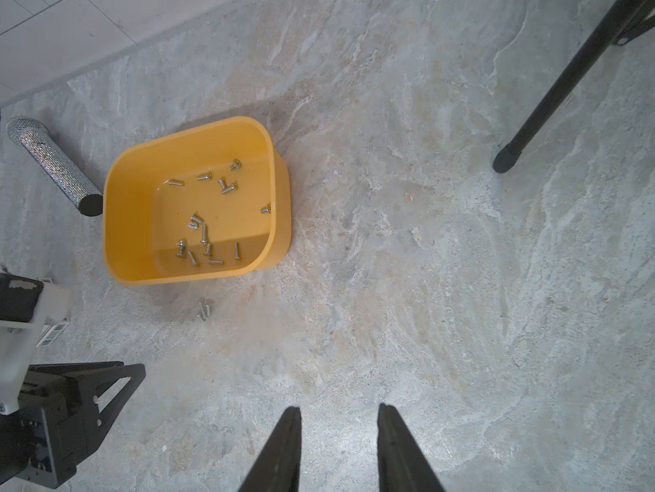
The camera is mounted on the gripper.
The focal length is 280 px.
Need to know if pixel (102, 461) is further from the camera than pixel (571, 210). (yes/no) yes
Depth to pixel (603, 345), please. 0.237 m
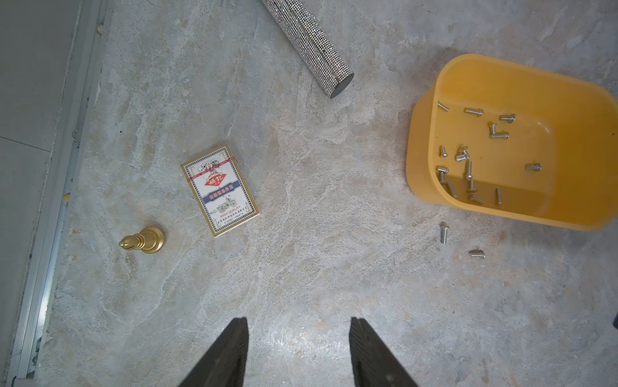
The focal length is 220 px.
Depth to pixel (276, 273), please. 0.264 m
